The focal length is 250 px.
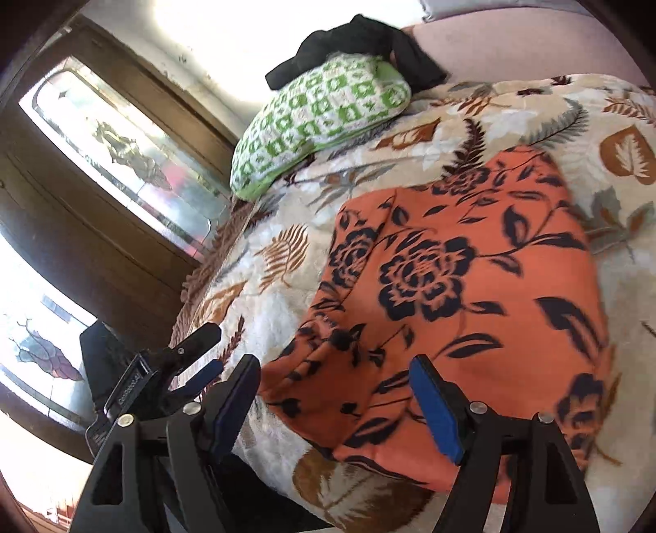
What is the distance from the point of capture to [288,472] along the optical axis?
20.7cm

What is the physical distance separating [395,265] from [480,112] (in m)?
0.374

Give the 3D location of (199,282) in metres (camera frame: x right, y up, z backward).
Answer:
(-0.338, 0.017, -0.578)

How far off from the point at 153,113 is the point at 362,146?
1008 millimetres

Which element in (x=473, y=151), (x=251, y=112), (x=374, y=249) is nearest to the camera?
(x=374, y=249)

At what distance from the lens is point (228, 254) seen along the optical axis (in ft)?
1.902

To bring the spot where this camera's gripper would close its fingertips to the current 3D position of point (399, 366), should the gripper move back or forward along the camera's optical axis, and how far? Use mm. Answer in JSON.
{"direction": "forward", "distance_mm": 29}

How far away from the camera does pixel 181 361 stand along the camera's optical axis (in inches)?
5.96

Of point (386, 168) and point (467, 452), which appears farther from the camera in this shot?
point (386, 168)

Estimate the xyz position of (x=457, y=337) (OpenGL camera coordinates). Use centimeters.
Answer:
(7.6, -2.9, -13.9)

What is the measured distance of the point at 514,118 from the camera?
0.843 feet

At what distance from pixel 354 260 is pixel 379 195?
83 millimetres

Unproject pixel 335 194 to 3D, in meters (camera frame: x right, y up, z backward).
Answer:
(0.004, 0.166, -0.420)

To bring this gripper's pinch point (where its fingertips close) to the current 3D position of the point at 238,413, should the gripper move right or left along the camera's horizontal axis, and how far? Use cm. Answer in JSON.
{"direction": "left", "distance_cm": 3.8}

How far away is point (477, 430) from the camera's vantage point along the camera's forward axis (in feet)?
0.200

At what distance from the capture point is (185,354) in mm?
156

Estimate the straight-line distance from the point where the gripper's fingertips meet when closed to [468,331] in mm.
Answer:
82

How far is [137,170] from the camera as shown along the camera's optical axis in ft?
2.341

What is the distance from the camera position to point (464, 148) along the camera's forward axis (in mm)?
293

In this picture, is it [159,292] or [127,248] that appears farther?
[159,292]

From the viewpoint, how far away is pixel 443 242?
179 millimetres

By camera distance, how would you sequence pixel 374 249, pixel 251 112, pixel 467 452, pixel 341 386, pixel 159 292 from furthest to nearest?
pixel 251 112, pixel 159 292, pixel 374 249, pixel 341 386, pixel 467 452

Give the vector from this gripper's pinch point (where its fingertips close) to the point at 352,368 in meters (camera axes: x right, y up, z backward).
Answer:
(0.013, -0.018, -0.037)

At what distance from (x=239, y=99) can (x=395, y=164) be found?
1.024 metres

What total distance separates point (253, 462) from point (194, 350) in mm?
176

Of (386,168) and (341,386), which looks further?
(386,168)

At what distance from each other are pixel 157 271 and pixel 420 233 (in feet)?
3.246
